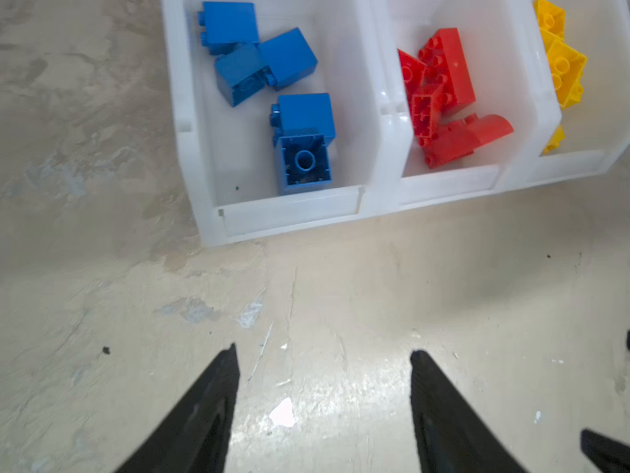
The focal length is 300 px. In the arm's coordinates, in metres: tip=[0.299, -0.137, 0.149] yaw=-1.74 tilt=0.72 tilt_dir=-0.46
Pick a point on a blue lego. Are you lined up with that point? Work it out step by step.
Blue lego: pixel (228, 19)
Going straight down, the gripper lands at: (278, 311)
Gap right in the image: about -0.046 m
Gap up in the image: about 0.201 m
Image right, in the arm's axes = (cos(yaw), sin(yaw)) = (cos(-1.74), sin(-1.74)) = (-0.168, -0.986)
Image up, in the arm's axes = (-sin(yaw), cos(yaw)) = (0.986, -0.168)
Move = gap right * image right + gap up * image up = -0.046 * (-0.168, -0.986) + 0.201 * (0.986, -0.168) = (0.206, 0.012) m
Goal = tip + move = (0.299, -0.137) + (0.206, 0.012) = (0.505, -0.125) m
Length of the move = sqrt(0.206^2 + 0.012^2) = 0.206 m
Lined up (within 0.02 m)? 0.206 >= 0.02, so no
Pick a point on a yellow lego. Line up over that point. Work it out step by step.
Yellow lego: pixel (551, 14)
Going straight down, the gripper lands at: (278, 311)
Gap right in the image: about 0.243 m
Gap up in the image: about 0.245 m
Image right, in the arm's axes = (cos(yaw), sin(yaw)) = (cos(-1.74), sin(-1.74)) = (-0.168, -0.986)
Image up, in the arm's axes = (-sin(yaw), cos(yaw)) = (0.986, -0.168)
Move = gap right * image right + gap up * image up = 0.243 * (-0.168, -0.986) + 0.245 * (0.986, -0.168) = (0.201, -0.281) m
Goal = tip + move = (0.299, -0.137) + (0.201, -0.281) = (0.500, -0.418) m
Length of the move = sqrt(0.201^2 + (-0.281)^2) = 0.345 m
Lined up before the move (within 0.02 m)? 0.345 >= 0.02, so no
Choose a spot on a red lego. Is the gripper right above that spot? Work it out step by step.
Red lego: pixel (443, 57)
Going straight down, the gripper lands at: (278, 311)
Gap right in the image: about 0.130 m
Gap up in the image: about 0.193 m
Image right, in the arm's axes = (cos(yaw), sin(yaw)) = (cos(-1.74), sin(-1.74)) = (-0.168, -0.986)
Image up, in the arm's axes = (-sin(yaw), cos(yaw)) = (0.986, -0.168)
Move = gap right * image right + gap up * image up = 0.130 * (-0.168, -0.986) + 0.193 * (0.986, -0.168) = (0.168, -0.161) m
Goal = tip + move = (0.299, -0.137) + (0.168, -0.161) = (0.467, -0.298) m
Length of the move = sqrt(0.168^2 + (-0.161)^2) = 0.233 m
Lined up (within 0.02 m)? 0.233 >= 0.02, so no
